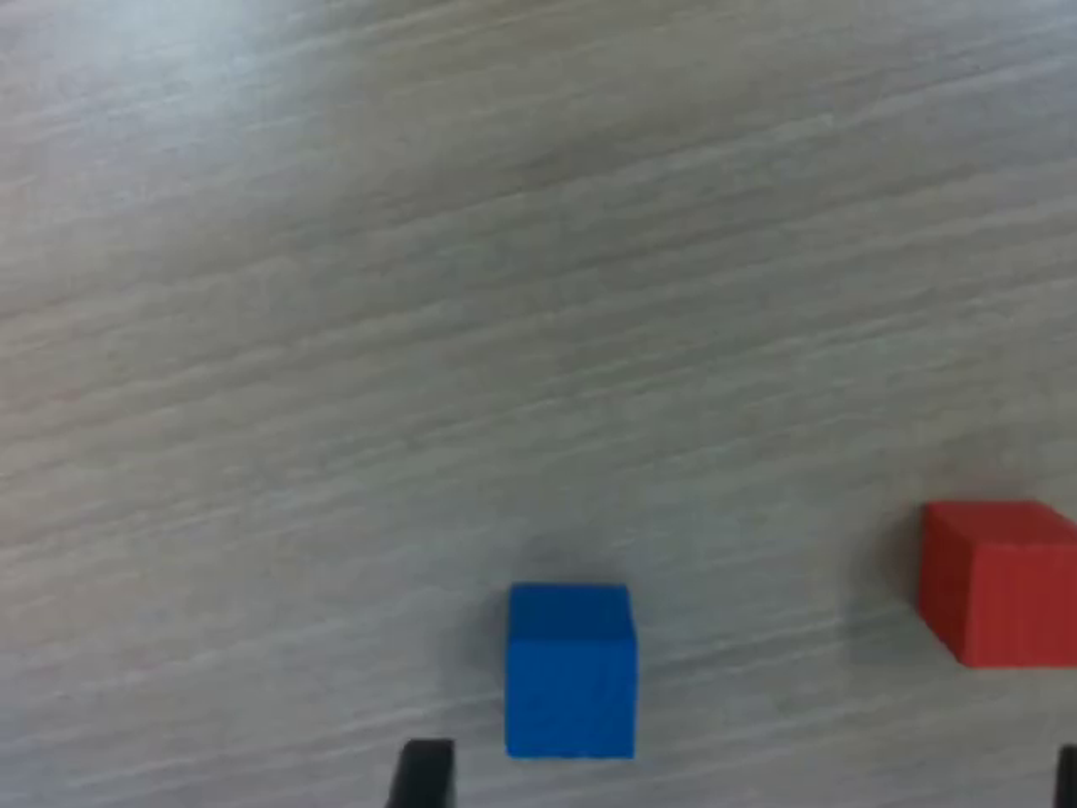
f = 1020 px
Query: The dark blue cube at (x=574, y=660) is fixed in place; which horizontal direction should the red cube at (x=1000, y=559) be shifted to reach it?
Result: left
Query: The dark blue cube at (x=574, y=660) wider than 6.1 cm? Return a boolean.
Result: false
